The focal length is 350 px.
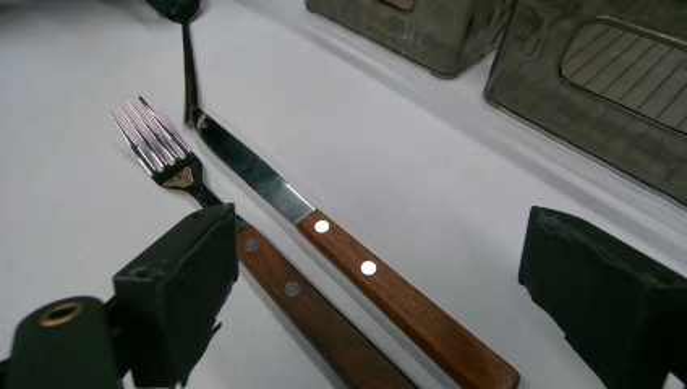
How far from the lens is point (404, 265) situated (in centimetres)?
14.5

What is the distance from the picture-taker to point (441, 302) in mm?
135

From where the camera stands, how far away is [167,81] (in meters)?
0.231

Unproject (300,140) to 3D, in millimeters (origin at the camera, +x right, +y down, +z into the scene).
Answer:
(-23, -30, 192)

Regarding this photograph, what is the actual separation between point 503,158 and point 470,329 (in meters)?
0.093

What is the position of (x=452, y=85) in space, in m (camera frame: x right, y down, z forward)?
(0.068, -0.068, 0.218)

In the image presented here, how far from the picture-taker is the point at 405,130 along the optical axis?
0.637 ft

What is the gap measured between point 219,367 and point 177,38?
24.4 cm

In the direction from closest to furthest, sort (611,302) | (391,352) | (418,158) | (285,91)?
(611,302) → (391,352) → (418,158) → (285,91)

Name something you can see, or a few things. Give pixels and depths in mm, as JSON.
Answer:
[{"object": "knife handle", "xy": [397, 299], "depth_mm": 128}]

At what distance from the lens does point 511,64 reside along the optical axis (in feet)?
0.599

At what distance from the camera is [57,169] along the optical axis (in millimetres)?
186

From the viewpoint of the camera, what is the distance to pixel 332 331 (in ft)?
0.397

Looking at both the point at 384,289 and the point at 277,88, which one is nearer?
the point at 384,289

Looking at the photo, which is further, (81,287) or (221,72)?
(221,72)

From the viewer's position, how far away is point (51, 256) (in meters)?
0.152

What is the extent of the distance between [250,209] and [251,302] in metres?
0.045

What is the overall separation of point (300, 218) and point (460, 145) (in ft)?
0.310
